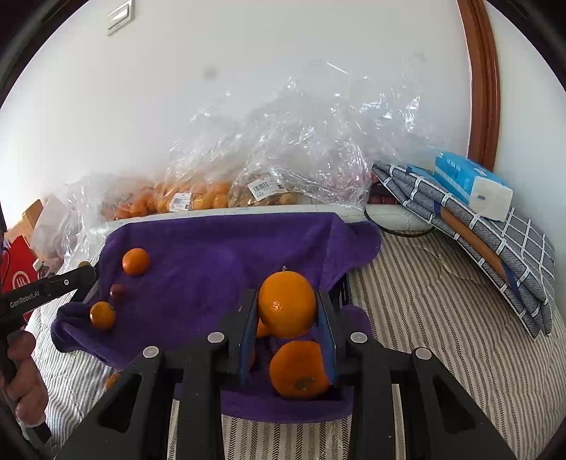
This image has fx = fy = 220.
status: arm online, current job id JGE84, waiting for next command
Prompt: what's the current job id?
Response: the current job id is JGE84.

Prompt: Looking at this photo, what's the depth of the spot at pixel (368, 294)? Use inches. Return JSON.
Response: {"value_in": 7.8}

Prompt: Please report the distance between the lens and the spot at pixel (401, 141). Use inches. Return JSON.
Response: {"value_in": 7.2}

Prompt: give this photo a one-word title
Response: gripper

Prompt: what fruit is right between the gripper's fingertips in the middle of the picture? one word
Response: orange

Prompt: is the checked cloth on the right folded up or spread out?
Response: it's folded up.

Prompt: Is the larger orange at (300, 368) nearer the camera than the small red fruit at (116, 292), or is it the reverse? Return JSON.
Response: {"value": "larger orange"}

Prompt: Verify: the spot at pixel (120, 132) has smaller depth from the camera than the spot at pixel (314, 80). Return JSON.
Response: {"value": false}

